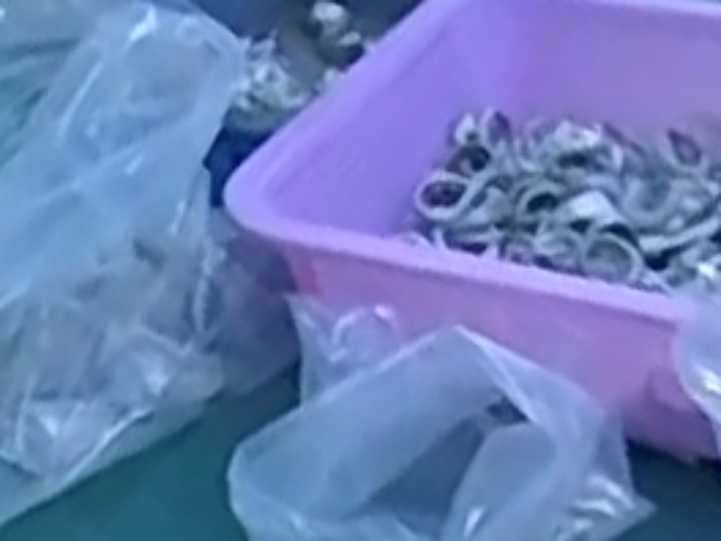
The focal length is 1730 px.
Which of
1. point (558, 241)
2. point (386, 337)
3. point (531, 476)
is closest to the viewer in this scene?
point (531, 476)

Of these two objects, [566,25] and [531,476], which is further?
[566,25]

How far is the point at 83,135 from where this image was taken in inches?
24.54

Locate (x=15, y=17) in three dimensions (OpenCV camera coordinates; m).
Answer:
(-0.136, -0.099, 0.682)

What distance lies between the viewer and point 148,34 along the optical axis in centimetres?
62.4

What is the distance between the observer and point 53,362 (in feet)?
2.138

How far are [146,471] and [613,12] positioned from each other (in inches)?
10.81

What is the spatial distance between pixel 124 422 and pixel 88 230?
0.074 m

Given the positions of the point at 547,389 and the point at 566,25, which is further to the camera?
the point at 566,25

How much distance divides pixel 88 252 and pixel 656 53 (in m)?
0.250

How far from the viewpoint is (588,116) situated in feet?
2.411

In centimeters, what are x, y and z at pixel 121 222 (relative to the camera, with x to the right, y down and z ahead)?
(-8.7, -1.7, 63.1)

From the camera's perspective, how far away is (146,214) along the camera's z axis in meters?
0.637

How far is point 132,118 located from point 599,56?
206 millimetres

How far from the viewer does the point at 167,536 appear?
592 mm

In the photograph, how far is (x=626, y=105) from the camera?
725 millimetres

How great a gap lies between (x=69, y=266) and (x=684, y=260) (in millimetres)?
231

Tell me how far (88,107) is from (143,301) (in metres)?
0.084

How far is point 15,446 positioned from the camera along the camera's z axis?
616 millimetres

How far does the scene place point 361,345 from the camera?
59.0 cm

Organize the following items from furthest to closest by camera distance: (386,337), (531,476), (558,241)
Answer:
(558,241), (386,337), (531,476)

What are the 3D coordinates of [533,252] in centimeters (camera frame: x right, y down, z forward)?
(6.6, -0.7, 66.5)
